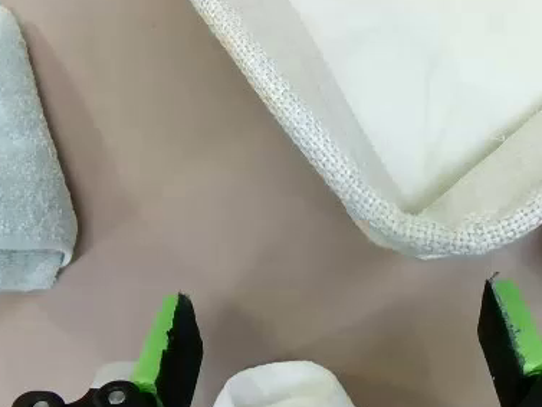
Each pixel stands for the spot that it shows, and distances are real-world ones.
- the point at 58,269 → the point at 409,394 length: 20.0 cm
- depth of the point at 409,394: 23.4 cm
- the point at 292,134 depth value: 11.5 cm
- Euclidean the point at 292,134–the point at 32,340: 24.8 cm
- nearer item, the point at 32,340 vs the point at 6,180: the point at 6,180
- distance camera to the point at 36,105: 26.8 cm
- depth reading for the point at 58,269: 28.2 cm
- viewer distance to the point at 370,245: 24.0 cm
